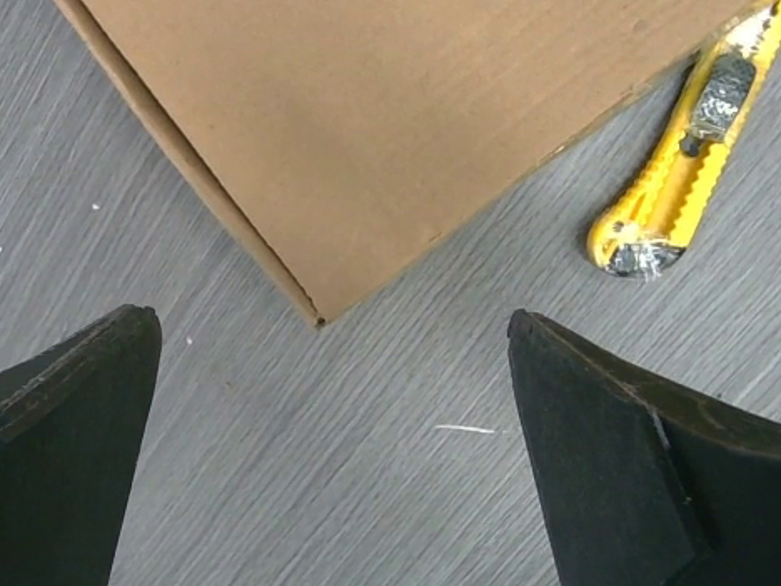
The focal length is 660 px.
> Distance of the cardboard near <357, 32> from the gripper fingertips?
Something like 9.4 cm.
> Is the gripper more to the left than the yellow utility knife near <643, 232> is? True or false?
true
> Robot, how far forward along the approach axis is the yellow utility knife near <643, 232> from your fingertips?
Something like 7.1 cm.
